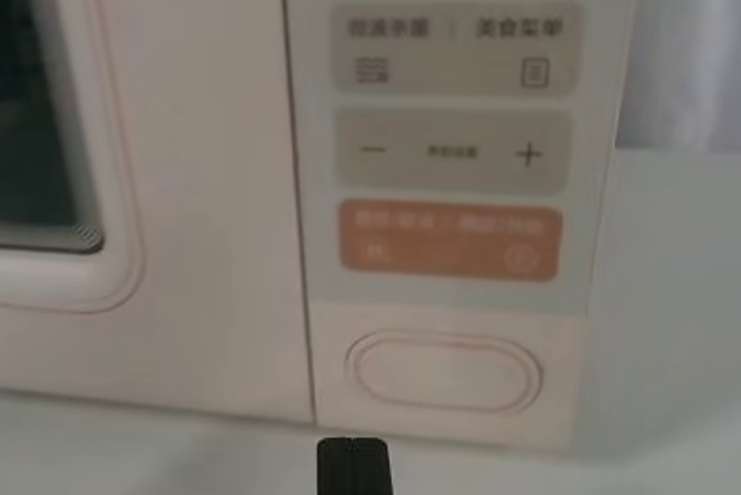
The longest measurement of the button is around 57 millimeters.
